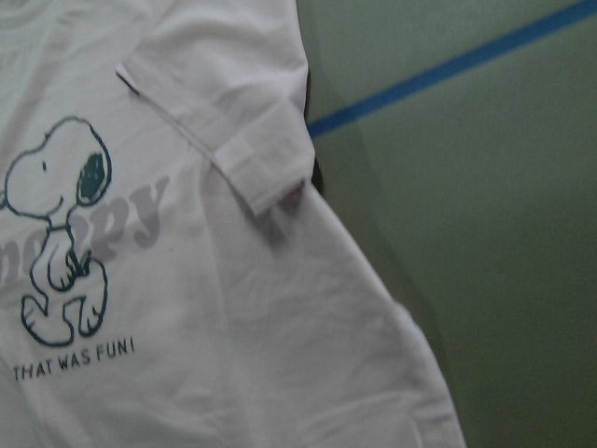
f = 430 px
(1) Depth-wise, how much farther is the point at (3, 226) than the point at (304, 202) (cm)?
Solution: 10.4 cm
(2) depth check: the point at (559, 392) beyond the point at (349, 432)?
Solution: no
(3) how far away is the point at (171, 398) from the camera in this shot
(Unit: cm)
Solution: 26.3 cm
